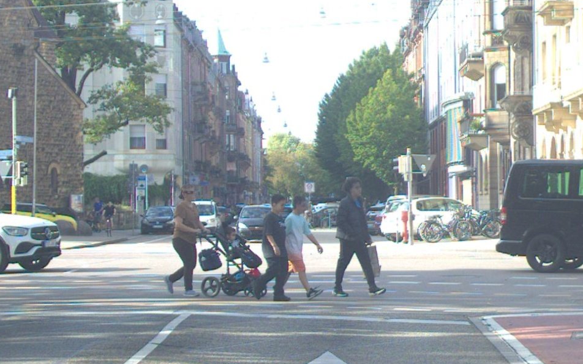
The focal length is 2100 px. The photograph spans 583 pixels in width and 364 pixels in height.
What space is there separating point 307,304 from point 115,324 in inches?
168

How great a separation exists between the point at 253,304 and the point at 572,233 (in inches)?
426

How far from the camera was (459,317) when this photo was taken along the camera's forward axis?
79.7 ft

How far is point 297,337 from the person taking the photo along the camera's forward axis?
21.2 m

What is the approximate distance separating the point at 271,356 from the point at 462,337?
313 centimetres

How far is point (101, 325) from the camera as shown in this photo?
74.9ft

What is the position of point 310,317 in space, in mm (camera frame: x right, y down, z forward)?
(212, 1537, 24007)

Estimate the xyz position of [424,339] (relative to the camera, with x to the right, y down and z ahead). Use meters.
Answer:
(1.33, 1.57, 20.99)

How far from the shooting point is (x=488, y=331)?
880 inches

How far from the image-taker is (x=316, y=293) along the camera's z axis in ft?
95.1

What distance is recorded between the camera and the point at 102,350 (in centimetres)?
1943

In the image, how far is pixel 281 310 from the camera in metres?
25.1

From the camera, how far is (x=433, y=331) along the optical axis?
22.4 metres

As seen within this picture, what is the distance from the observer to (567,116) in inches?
2936

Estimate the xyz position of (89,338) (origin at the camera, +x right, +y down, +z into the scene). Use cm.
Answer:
(-202, 156, 2110)
